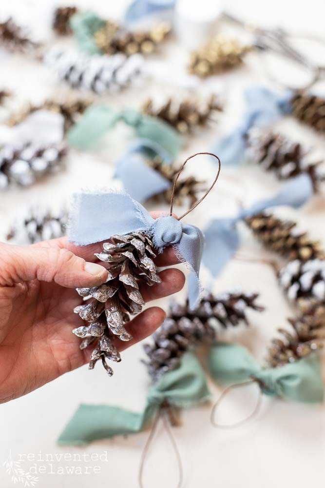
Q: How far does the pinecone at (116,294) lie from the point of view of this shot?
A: 380 millimeters, roughly.
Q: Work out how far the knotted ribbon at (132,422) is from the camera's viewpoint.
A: I'd estimate 435 millimeters.
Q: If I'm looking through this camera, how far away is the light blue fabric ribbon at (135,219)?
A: Looks like 385 millimeters.
